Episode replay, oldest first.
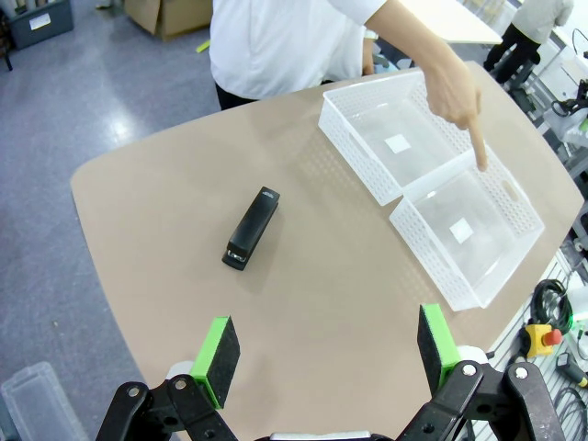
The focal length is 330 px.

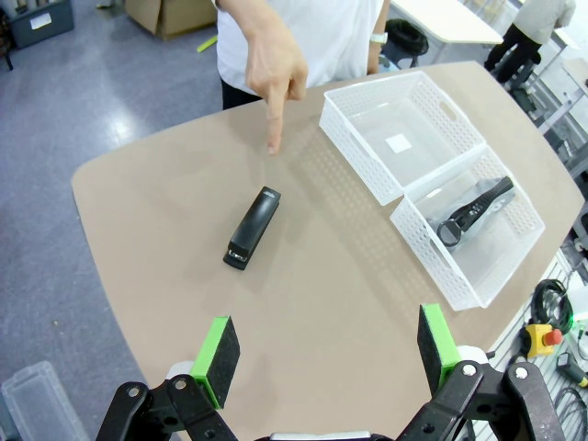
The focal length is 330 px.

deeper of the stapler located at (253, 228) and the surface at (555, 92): The surface at (555, 92)
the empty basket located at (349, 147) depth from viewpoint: 54.6 centimeters
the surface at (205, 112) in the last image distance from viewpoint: 170.8 centimeters
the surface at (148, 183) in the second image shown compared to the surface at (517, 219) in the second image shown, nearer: The surface at (148, 183) in the second image shown
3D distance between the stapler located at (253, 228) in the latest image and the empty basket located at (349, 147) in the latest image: 23.4 centimeters
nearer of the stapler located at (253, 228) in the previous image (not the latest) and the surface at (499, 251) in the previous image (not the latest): The stapler located at (253, 228) in the previous image (not the latest)
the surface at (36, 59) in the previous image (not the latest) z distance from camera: 162.8 centimeters
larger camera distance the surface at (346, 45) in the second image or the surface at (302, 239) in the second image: The surface at (346, 45) in the second image
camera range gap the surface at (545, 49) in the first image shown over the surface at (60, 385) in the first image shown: 166.3 centimeters
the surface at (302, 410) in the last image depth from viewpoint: 38.2 centimeters
